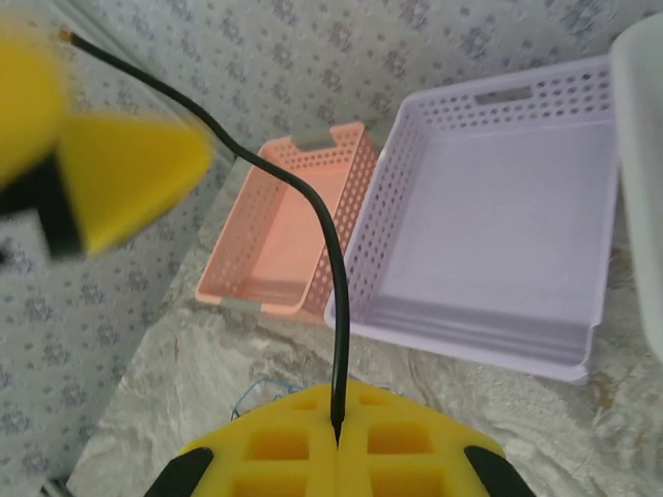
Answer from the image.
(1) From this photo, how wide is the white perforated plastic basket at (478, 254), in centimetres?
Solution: 25.7 centimetres
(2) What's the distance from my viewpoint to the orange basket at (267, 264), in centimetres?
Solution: 66.2 centimetres
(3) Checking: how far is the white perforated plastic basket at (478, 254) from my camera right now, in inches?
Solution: 18.5 inches
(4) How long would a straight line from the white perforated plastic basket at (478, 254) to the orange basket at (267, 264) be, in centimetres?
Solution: 33.6 centimetres
